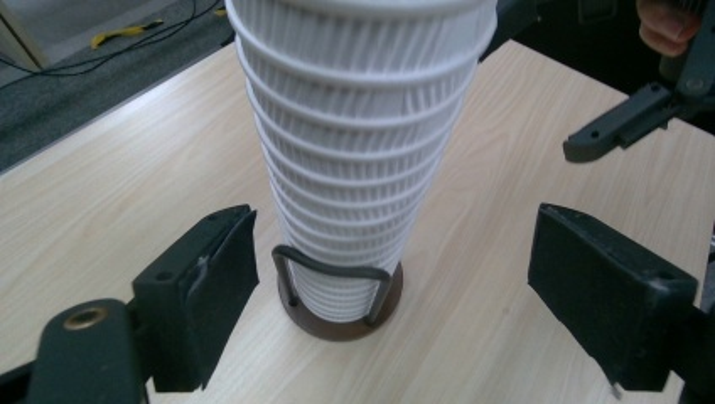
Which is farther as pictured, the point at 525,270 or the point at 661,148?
the point at 661,148

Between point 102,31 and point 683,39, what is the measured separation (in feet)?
5.876

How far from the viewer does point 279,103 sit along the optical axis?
0.361 ft

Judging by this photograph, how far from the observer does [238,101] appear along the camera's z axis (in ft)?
1.398

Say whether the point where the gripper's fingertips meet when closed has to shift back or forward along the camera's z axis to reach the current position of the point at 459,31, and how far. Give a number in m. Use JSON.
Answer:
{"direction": "back", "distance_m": 0.021}

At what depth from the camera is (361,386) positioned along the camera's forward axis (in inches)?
11.01

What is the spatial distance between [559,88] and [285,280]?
1.541 feet

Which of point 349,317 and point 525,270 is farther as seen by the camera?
point 525,270

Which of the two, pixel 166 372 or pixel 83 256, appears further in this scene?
pixel 83 256

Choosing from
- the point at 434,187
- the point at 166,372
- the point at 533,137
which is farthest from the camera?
the point at 533,137

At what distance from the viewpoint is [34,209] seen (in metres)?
0.328

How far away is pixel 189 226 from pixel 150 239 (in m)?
0.034

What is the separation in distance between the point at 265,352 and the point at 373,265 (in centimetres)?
14.6

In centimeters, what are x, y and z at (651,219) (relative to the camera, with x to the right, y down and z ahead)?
(32.1, 1.9, 39.6)

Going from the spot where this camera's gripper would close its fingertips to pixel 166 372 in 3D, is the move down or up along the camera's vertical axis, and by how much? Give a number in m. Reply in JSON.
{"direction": "down", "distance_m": 0.025}

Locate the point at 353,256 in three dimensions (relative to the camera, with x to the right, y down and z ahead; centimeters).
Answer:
(-0.2, 2.7, 18.2)

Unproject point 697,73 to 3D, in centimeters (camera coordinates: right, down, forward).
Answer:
(13.2, -5.0, 14.1)

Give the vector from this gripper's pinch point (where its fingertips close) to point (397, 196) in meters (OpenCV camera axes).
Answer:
(0.006, -0.010, 0.030)

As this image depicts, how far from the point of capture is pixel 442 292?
0.327 m

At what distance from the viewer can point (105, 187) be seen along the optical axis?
0.348 metres

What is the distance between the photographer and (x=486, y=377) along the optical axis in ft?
0.956

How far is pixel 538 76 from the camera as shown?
51.6 cm

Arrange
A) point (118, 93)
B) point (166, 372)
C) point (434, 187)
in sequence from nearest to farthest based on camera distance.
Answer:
point (166, 372) < point (434, 187) < point (118, 93)

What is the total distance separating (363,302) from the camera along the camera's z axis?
25.5 centimetres

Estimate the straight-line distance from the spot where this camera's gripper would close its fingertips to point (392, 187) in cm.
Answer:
2.7

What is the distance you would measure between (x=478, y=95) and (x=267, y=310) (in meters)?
0.371

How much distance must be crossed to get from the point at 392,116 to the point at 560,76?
1.719 ft
